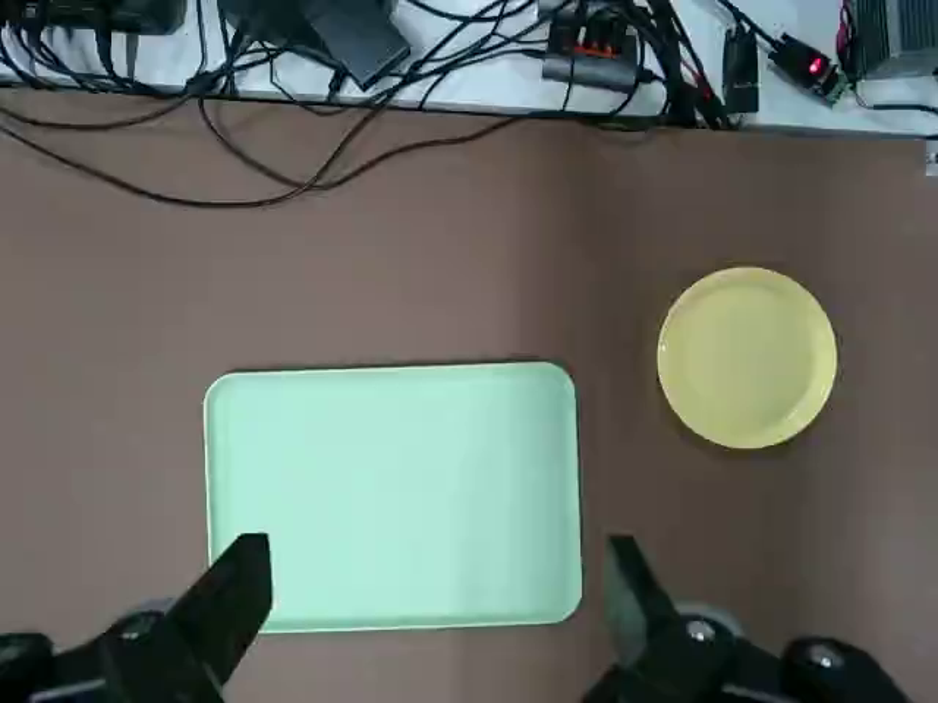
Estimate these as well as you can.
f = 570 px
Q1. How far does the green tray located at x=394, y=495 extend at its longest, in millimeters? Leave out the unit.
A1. 390

